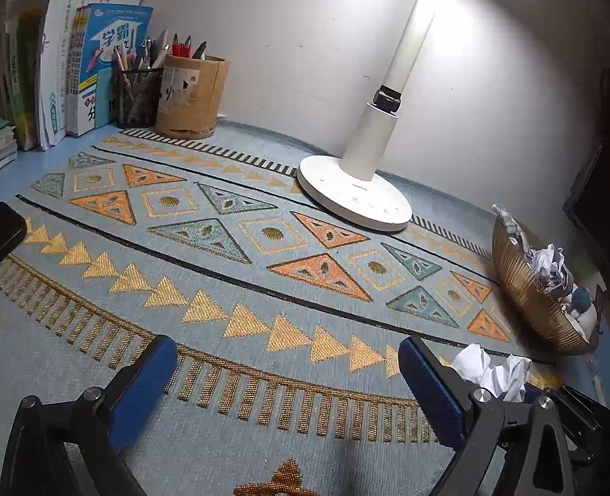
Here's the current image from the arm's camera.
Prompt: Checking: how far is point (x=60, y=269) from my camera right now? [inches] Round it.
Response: I'd say 5 in.

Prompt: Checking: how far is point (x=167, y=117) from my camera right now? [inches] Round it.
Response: I'd say 12 in.

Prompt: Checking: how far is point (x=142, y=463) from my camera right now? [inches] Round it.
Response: I'd say 3 in.

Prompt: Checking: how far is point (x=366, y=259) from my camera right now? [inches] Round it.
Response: I'd say 10 in.

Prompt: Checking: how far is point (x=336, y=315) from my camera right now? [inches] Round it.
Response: I'd say 7 in.

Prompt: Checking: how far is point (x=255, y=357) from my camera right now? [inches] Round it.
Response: I'd say 6 in.

